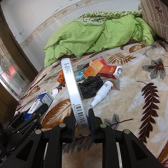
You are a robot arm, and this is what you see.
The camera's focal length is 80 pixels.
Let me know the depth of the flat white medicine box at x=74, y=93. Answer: 9.9 centimetres.
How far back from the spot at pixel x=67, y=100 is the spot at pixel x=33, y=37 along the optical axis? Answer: 53.7 centimetres.
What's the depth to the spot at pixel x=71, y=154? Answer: 13.4 centimetres.
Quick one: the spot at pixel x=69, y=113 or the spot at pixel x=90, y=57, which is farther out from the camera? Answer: The spot at pixel x=90, y=57.
